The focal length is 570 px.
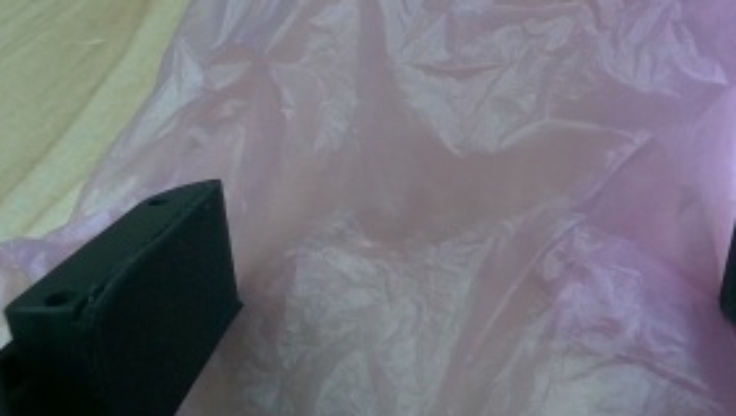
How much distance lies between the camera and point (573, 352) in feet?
0.279

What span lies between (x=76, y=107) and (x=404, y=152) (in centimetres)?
7.3

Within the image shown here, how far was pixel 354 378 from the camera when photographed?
0.288 ft

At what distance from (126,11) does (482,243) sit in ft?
0.325

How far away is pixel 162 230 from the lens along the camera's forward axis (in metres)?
0.077

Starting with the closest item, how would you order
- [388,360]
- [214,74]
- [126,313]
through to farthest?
1. [126,313]
2. [388,360]
3. [214,74]

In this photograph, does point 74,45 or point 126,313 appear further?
point 74,45

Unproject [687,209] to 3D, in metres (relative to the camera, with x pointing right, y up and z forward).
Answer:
(0.055, 0.000, 0.092)

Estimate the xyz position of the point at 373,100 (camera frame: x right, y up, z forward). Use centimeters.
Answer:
(0.1, 2.0, 10.6)

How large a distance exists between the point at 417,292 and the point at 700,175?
0.054 m

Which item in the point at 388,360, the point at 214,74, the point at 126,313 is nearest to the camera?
the point at 126,313

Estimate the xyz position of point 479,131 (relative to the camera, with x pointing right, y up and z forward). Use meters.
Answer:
(0.020, 0.014, 0.100)

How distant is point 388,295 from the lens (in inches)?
3.65

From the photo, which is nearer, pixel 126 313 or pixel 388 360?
pixel 126 313

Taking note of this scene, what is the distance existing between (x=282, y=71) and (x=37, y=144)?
0.177 feet

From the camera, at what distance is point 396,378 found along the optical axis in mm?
87

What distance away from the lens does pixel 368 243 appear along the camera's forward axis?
0.097m

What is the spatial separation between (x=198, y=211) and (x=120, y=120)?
0.052 m

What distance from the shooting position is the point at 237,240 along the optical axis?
0.100m

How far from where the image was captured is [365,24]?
0.113 metres

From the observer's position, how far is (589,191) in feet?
0.313

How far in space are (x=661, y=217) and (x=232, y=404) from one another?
0.251 ft

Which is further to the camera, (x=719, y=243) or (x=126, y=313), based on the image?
(x=719, y=243)
